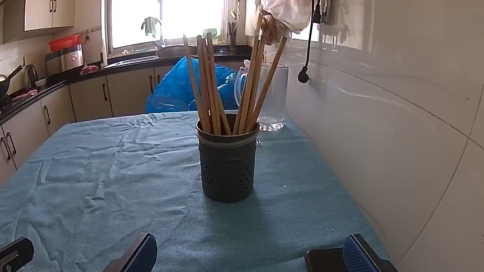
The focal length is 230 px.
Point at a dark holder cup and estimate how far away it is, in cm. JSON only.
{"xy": [228, 158], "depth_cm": 26.9}
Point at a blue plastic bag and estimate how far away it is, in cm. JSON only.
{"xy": [172, 94], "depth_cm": 78.8}
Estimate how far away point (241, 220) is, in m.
0.282
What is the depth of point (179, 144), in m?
0.441
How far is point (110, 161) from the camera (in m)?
0.379
